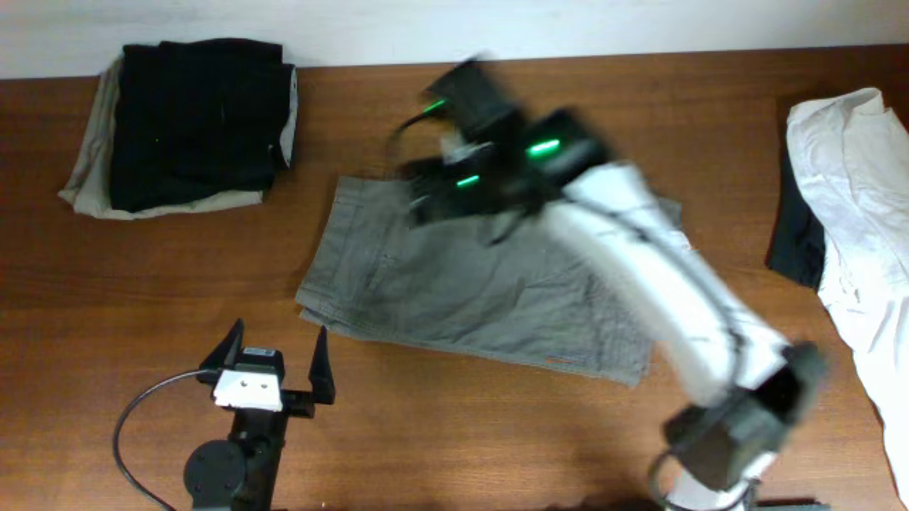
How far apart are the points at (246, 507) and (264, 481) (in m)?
0.047
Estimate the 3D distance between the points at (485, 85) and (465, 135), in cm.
4.8
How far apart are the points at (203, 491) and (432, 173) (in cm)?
36.2
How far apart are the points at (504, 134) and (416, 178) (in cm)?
14.8
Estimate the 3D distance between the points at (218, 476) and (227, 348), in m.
0.174
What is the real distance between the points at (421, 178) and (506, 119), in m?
0.150
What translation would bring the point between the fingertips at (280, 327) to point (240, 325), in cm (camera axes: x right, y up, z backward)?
-4.7, 0.2, -0.1
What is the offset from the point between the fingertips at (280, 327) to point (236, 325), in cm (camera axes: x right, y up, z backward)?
-4.8, 0.3, 1.3
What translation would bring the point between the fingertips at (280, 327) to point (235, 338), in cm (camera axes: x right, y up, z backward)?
-5.2, -1.3, 0.5
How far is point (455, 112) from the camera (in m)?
0.549
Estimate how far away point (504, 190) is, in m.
0.491
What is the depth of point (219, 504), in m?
0.578
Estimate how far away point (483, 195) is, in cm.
59.7
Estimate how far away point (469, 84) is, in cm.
52.3
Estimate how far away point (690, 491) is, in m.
0.598
